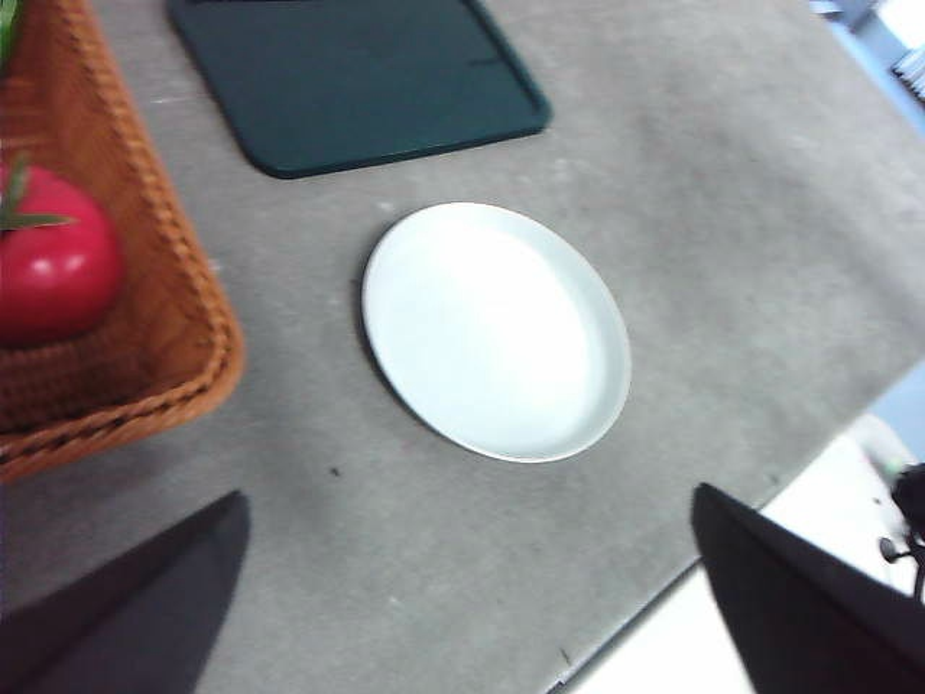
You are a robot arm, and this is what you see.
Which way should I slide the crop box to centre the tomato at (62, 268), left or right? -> Left.
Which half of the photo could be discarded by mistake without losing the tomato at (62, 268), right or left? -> Right.
